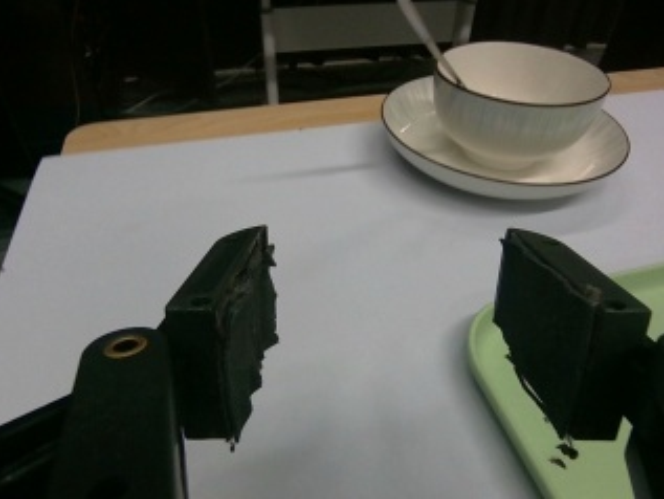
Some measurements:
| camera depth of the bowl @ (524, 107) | 27 cm |
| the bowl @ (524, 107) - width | 10 cm |
